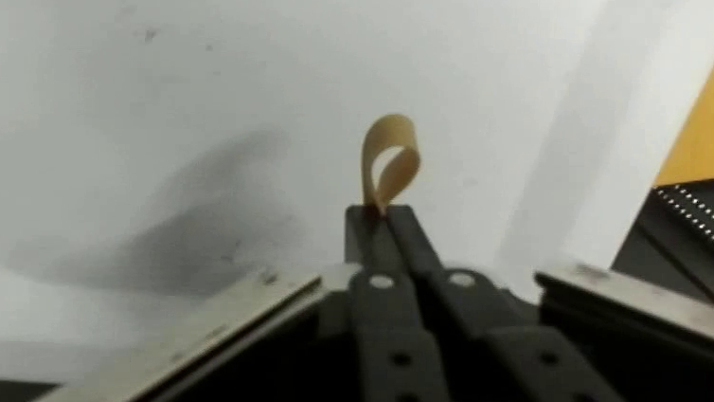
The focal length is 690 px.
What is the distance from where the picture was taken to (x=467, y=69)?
221 millimetres

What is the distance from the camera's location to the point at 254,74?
0.207 meters

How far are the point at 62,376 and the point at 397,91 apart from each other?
0.158m

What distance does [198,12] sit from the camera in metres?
0.194

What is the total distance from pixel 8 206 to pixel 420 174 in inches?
5.32

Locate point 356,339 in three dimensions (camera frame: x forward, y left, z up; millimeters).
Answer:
(113, 0, -22)

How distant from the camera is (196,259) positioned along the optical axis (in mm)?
235

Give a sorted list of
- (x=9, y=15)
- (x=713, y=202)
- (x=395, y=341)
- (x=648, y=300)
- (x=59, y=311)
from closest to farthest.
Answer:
(x=395, y=341) → (x=648, y=300) → (x=9, y=15) → (x=59, y=311) → (x=713, y=202)

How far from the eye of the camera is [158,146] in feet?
0.695

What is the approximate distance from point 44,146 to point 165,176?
38 mm

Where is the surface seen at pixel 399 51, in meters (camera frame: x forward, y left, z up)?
(0.214, -0.012, 0.046)

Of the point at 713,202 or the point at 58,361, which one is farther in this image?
the point at 713,202

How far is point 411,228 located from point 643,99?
0.120m

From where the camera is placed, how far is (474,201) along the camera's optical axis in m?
0.247

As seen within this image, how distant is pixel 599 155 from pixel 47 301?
195mm

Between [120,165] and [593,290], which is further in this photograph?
[120,165]

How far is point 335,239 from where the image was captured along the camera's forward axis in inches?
9.57

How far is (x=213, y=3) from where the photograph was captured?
19.4 centimetres

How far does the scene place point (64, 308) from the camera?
9.17 inches

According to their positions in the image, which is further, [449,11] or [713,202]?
[713,202]

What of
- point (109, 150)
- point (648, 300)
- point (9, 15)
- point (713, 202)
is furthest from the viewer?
point (713, 202)

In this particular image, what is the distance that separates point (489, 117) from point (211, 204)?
9.5cm

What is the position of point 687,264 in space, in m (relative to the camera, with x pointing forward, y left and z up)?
(0.464, -0.202, -0.039)
